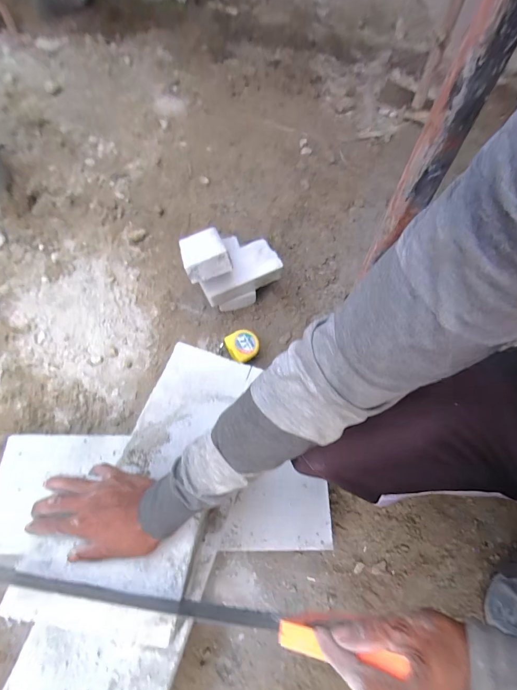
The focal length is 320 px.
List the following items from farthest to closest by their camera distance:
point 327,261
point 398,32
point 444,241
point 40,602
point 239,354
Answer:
point 398,32 → point 327,261 → point 239,354 → point 40,602 → point 444,241

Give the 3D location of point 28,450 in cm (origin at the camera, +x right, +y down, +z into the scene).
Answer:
(-42.8, 20.3, 57.3)

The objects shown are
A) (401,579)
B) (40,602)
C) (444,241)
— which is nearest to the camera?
(444,241)

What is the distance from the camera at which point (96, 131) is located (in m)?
1.280

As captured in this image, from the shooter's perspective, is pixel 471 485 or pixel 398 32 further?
pixel 398 32

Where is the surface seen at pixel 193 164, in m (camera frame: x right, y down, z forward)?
(-0.223, -0.591, 1.169)

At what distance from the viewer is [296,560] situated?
1.871 feet

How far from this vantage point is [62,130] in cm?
127.4

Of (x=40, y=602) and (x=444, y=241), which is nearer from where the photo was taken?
(x=444, y=241)

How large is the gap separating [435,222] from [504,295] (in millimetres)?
55

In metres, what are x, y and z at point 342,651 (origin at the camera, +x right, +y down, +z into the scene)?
(0.074, 0.272, 0.250)

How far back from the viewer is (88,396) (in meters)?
0.712

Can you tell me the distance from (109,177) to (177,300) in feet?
1.827

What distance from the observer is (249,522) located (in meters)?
0.529

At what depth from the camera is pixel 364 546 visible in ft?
1.890

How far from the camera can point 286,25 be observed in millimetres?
1739

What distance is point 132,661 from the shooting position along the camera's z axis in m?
0.375

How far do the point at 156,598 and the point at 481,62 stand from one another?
59.8 centimetres

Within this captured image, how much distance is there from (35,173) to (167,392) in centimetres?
105.2

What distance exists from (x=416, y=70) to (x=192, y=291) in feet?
4.845

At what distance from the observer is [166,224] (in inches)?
40.21

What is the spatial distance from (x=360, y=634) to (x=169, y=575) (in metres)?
0.218

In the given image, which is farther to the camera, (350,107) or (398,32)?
(398,32)
